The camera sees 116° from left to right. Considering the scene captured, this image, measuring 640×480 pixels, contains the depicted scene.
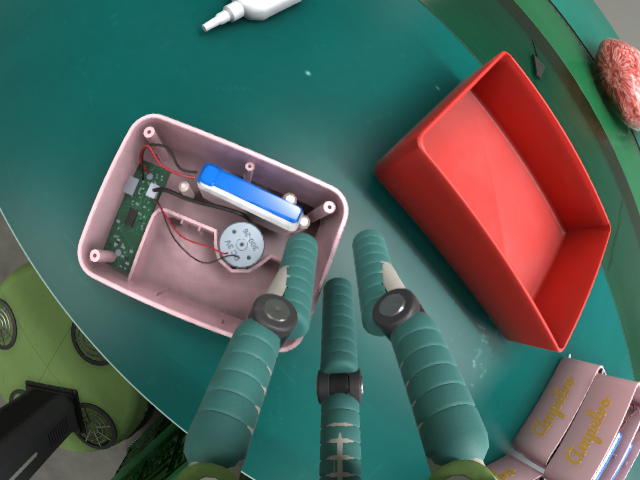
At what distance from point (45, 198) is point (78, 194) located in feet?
0.093

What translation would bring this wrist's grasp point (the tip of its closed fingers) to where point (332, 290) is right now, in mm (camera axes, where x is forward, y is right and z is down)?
(7, -1, 7)

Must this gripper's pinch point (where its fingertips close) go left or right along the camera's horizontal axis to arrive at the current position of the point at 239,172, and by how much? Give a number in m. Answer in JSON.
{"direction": "left", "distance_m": 0.052}

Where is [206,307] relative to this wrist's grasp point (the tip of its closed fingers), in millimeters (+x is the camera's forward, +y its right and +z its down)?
(35, -69, 23)

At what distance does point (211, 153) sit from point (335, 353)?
0.116 m

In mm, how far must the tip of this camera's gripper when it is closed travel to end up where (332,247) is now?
20

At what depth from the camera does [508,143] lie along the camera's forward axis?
24.4 centimetres

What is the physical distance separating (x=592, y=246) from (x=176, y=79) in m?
0.366

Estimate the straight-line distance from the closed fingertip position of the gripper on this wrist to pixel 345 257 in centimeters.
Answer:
7.1

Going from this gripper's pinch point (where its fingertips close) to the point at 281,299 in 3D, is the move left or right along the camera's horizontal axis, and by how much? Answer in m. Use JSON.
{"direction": "left", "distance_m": 0.018}

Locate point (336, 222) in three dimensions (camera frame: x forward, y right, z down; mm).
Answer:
(155, 8, -9)

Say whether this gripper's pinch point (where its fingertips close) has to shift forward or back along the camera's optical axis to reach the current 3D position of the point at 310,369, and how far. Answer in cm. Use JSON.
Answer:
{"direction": "forward", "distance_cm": 6.0}

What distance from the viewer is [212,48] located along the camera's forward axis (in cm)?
18.7

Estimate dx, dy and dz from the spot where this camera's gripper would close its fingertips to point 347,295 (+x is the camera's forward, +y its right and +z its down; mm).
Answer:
(6, 5, 9)

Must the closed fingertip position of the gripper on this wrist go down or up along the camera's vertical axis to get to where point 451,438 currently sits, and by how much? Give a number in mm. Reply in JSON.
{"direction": "down", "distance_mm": 24}

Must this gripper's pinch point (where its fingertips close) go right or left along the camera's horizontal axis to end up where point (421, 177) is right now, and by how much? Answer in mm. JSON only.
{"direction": "right", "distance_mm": 50}

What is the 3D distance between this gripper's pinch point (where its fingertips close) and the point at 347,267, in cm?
7.1

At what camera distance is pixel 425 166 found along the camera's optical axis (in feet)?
0.519

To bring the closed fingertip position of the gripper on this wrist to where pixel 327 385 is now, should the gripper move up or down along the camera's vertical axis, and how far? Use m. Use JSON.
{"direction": "down", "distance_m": 0.037}

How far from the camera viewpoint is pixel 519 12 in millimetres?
289
